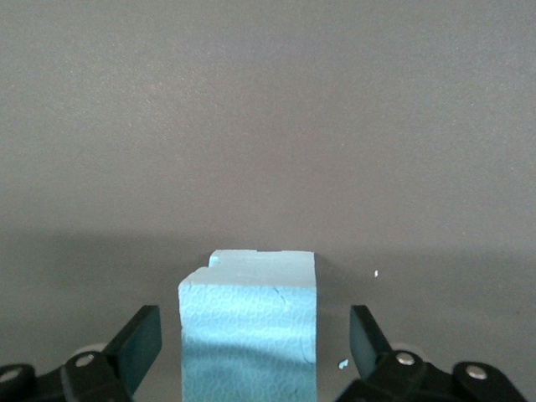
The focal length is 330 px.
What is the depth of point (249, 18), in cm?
18.5
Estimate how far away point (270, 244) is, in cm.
19.5
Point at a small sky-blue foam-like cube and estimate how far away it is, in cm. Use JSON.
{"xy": [249, 322], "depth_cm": 13.1}
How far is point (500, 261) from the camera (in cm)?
18.8
